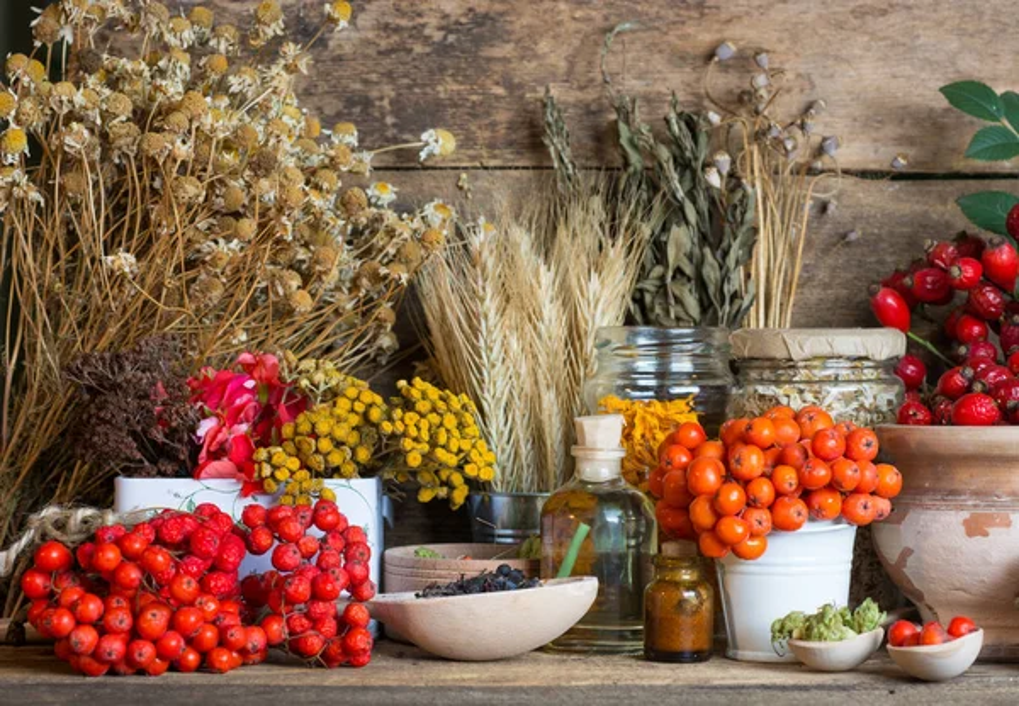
1. how far between the small ceramic bowl seen at (488, 618) and point (1002, 603)
(in mm)
approx. 212 mm
2. The dried grey-green herb sprig seen at (693, 214) or the red rowan berry bunch seen at (146, 596), farther from camera?
the dried grey-green herb sprig
3. Can you measure the red rowan berry bunch seen at (146, 596) to the dried grey-green herb sprig seen at (693, 214), in mm?
approx. 339 mm
4. Checking: how far is the small ceramic bowl seen at (488, 618) from my camera right now, in mm?
approx. 762 mm
5. Is point (608, 29) or is the glass jar with lid seen at (819, 372) the farther one from the camera?
point (608, 29)
